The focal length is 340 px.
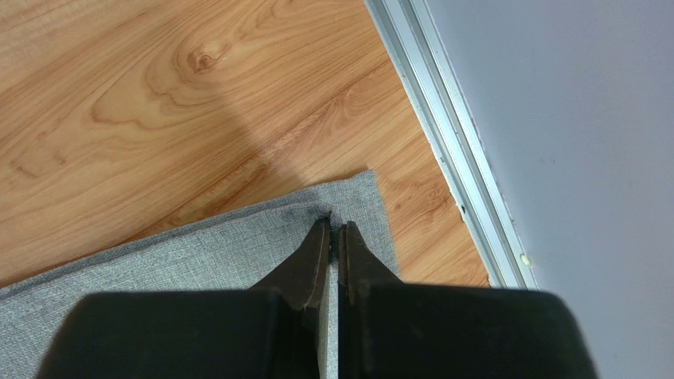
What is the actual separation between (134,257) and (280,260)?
0.066m

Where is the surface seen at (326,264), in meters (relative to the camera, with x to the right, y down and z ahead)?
(-0.002, 0.021, 0.094)

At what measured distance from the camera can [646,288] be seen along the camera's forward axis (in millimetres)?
222

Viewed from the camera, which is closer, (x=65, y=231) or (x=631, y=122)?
(x=65, y=231)

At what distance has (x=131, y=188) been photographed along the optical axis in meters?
0.146

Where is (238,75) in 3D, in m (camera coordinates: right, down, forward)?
(-0.042, -0.051, 0.153)

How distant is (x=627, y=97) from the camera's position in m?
0.159

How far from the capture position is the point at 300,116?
0.166m

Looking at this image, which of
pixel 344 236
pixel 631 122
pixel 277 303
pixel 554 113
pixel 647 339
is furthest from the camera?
pixel 647 339

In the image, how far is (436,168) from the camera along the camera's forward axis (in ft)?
0.656

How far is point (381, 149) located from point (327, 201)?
4.1cm

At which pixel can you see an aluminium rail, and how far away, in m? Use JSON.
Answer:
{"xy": [443, 134], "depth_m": 0.213}

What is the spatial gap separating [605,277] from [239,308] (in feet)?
0.986

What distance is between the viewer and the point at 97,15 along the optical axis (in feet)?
0.429

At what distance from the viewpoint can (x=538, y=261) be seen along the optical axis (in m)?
0.293

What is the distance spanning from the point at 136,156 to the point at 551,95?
8.44 inches

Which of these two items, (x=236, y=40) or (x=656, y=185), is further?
(x=656, y=185)

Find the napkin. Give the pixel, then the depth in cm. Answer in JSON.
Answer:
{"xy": [198, 252], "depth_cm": 15.9}

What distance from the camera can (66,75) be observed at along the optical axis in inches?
5.15
